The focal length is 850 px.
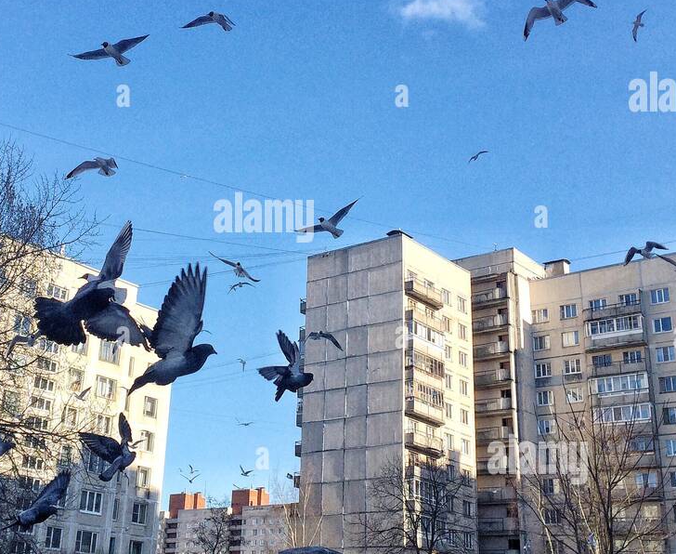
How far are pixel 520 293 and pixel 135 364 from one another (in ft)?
105

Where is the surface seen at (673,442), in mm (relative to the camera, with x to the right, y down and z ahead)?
(22639, 11231, 60309)

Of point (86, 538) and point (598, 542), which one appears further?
point (86, 538)

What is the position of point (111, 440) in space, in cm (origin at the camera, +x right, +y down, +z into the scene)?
(-382, 276, 1419)

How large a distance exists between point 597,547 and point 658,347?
104 feet

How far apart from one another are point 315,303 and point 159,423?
18.7m

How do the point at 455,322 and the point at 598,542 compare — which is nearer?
the point at 598,542

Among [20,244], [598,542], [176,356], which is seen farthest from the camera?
[598,542]

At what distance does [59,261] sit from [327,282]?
38.1 meters

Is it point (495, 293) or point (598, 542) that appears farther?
point (495, 293)

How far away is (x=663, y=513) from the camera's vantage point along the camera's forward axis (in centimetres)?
5766

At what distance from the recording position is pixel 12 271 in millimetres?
25442

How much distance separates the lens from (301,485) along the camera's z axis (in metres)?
60.2

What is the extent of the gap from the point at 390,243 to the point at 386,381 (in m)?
10.2

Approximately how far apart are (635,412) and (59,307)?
55.4 meters

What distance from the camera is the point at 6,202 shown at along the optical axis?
86.2 feet

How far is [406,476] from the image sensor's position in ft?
172

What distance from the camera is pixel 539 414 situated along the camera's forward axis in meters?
67.4

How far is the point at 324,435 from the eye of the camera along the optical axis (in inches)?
2385

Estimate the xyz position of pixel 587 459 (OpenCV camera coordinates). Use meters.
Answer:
(9.70, 7.14, 34.53)

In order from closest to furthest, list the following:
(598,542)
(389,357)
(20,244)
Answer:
(20,244), (598,542), (389,357)

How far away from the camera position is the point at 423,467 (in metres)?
56.2

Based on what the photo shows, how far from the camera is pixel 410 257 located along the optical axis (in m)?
62.1
